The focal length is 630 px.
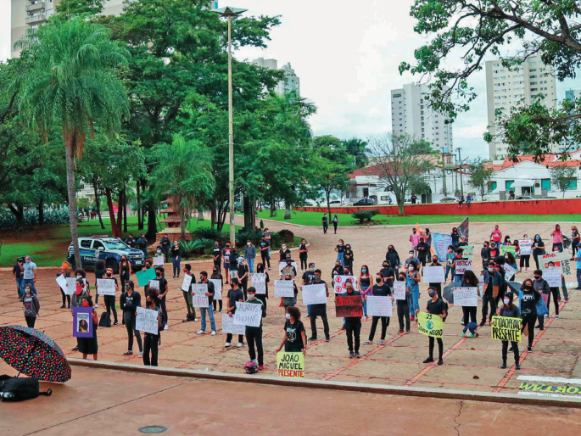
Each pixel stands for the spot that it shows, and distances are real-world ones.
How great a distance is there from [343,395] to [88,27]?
1894 cm

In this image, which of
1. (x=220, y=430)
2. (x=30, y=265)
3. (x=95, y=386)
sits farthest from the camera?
(x=30, y=265)

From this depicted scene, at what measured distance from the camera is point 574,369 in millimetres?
12424

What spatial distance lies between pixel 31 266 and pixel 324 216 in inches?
1440

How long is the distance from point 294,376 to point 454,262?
9511 millimetres

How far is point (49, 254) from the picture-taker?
39.7 metres

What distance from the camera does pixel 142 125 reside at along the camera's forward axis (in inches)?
1647

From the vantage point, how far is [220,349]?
14.9m

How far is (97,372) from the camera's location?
36.0ft

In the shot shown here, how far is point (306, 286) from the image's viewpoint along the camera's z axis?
15141 mm

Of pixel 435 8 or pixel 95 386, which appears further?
pixel 435 8

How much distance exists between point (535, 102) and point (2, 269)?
93.2 feet

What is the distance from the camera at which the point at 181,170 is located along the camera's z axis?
36942mm

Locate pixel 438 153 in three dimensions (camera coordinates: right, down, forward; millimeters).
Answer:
(18257, -7890, 77718)

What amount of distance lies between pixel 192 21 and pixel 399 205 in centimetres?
3276

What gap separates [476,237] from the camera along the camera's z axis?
144ft

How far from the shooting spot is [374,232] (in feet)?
167

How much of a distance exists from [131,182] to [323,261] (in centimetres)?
2705

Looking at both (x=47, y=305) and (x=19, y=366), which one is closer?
(x=19, y=366)

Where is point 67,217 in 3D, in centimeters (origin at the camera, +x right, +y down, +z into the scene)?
(-2514, -5, 7062)

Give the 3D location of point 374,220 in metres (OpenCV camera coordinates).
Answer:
(8.22, 0.20, 61.94)

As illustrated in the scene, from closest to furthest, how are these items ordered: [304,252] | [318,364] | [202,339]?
[318,364]
[202,339]
[304,252]

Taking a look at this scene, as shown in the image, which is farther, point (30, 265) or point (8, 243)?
point (8, 243)
